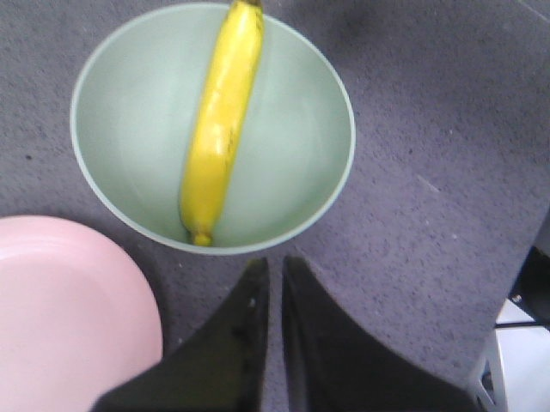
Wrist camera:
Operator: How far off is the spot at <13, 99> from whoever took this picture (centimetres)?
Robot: 36.5 cm.
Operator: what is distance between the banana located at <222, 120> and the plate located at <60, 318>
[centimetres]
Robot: 18.6 cm.
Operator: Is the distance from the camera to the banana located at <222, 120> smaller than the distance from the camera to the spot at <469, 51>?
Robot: Yes.
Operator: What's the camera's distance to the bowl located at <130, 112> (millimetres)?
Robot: 338 mm.
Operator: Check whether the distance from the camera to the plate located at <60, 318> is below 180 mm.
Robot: No.
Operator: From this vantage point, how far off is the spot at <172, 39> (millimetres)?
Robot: 336 mm.
